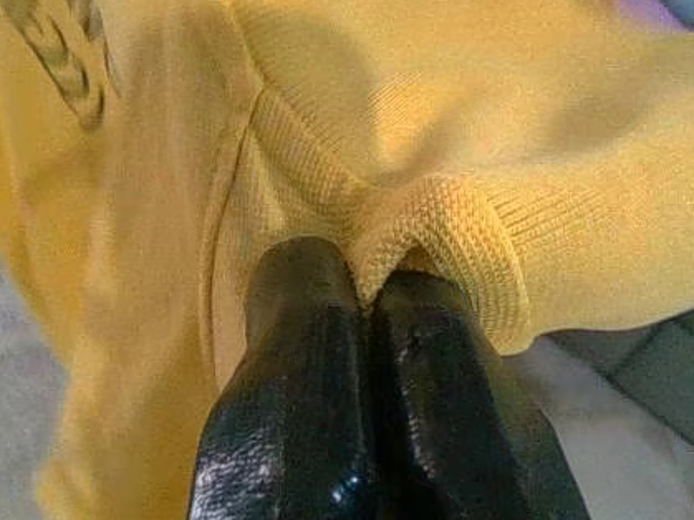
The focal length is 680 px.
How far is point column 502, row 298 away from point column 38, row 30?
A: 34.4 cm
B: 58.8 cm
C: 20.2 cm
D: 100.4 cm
C: 20.2 cm
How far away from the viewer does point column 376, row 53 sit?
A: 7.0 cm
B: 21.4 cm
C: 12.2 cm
C: 12.2 cm
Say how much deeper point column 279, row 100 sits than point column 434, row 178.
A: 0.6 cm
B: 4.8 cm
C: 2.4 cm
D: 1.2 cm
C: 2.4 cm
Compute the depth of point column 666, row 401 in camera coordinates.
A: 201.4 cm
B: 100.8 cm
B: 100.8 cm
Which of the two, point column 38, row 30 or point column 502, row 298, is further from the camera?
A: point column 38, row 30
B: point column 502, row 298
A: point column 38, row 30
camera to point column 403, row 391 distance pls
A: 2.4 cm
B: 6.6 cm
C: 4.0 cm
B: 6.6 cm
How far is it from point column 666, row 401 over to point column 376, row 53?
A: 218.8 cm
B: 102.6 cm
B: 102.6 cm
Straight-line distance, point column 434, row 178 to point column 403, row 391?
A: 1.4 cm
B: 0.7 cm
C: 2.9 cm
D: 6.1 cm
C: 2.9 cm
